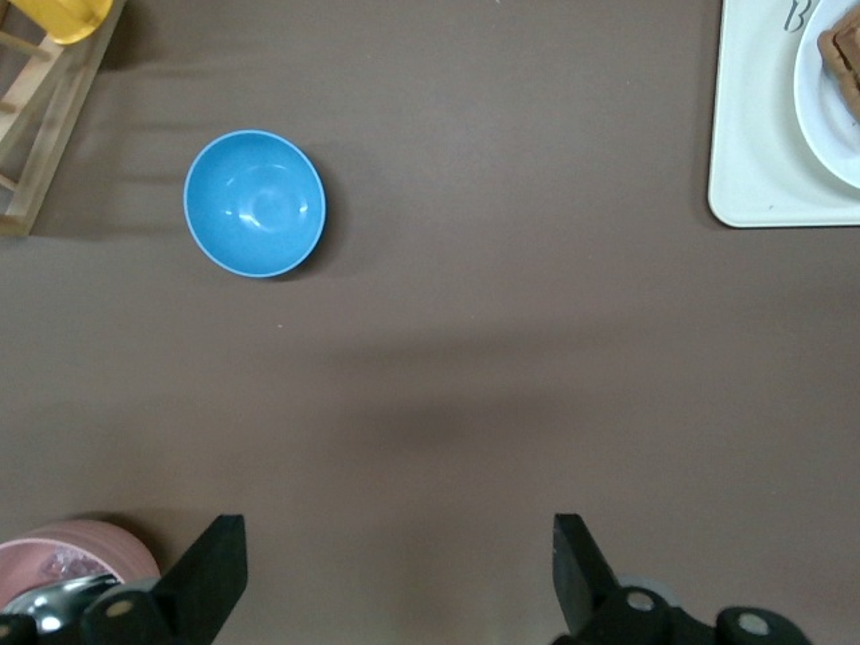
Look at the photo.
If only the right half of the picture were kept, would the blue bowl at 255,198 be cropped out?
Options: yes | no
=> yes
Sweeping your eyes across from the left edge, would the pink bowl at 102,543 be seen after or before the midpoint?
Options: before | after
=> before
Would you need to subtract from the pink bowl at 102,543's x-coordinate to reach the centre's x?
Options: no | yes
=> no
